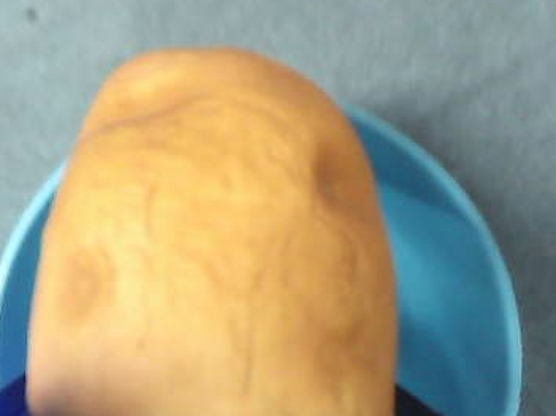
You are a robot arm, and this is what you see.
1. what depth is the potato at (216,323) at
I'd say 8.4 centimetres.
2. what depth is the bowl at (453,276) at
I'd say 17.7 centimetres.
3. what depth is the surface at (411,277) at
I'd say 19.6 centimetres.
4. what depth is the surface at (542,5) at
I'd say 22.8 centimetres.
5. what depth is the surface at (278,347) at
I'd say 8.4 centimetres.
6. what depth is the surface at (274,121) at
I'd say 9.7 centimetres.
